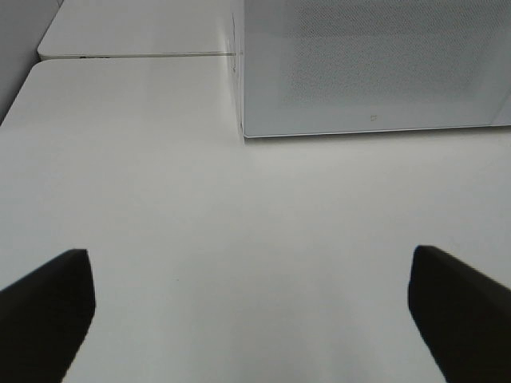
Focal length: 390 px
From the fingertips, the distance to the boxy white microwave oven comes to 14.0 inches.
